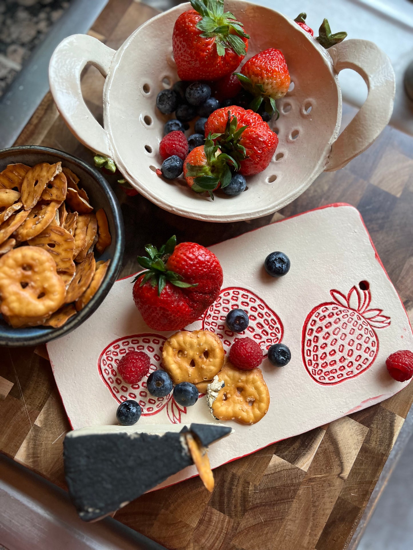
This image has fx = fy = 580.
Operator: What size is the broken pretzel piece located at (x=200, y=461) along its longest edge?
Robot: 35 millimetres
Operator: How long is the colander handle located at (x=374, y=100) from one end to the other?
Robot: 72 millimetres
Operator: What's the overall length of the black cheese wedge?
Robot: 94 millimetres
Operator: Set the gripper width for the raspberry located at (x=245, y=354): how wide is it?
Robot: 19 millimetres
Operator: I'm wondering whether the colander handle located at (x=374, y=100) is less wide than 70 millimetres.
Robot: yes
